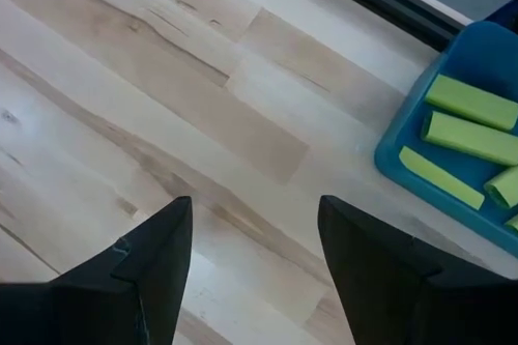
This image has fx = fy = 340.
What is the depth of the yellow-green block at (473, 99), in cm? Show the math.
Physical size: about 2.6 cm
Edge pixels: (467, 118), (478, 89)
Apparent size = sqrt((478 - 467)^2 + (118 - 89)^2) = 31 px
Distance from the camera = focal length * physical size / apparent size = 340 * 2.6 / 31 = 28.5 cm
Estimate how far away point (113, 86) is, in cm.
31.7
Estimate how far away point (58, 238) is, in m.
0.300
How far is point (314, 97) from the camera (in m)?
0.306
